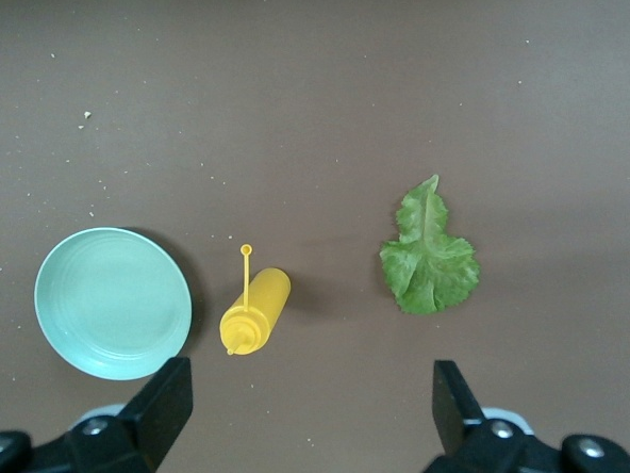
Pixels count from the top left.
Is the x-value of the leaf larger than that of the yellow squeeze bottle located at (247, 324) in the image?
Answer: Yes.
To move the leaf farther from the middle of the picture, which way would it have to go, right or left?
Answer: Right.
